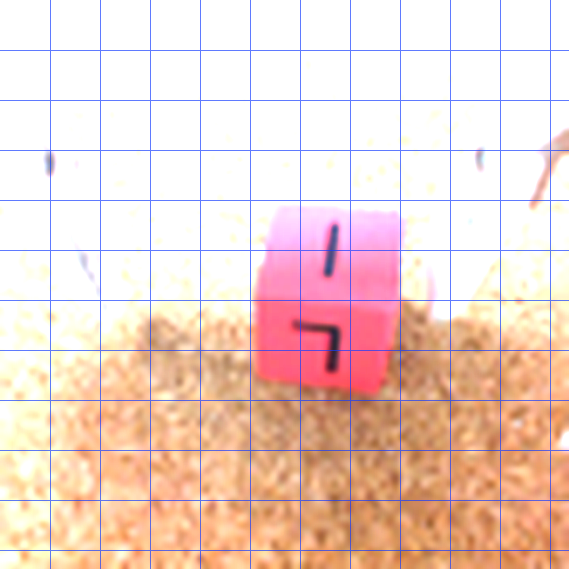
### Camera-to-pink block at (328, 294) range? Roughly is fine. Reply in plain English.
The depth of the pink block at (328, 294) is 6 in.

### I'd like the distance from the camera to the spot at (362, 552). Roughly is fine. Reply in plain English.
The estimated depth of the spot at (362, 552) from the camera is 6 in.

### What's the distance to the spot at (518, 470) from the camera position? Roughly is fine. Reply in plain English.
Relative to the camera, the spot at (518, 470) sits at a depth of 7 in.

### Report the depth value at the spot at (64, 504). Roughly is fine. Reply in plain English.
Seen from the camera, the spot at (64, 504) lies at a depth of 7 in.

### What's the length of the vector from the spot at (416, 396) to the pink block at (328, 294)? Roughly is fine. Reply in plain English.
The actual distance between the spot at (416, 396) and the pink block at (328, 294) is close to 2 in.

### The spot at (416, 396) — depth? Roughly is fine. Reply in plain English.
The spot at (416, 396) lies at roughly 8 in from the camera.

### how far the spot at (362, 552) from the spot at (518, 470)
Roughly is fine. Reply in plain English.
Measured in 3D, the distance from the spot at (362, 552) to the spot at (518, 470) is 2 in.

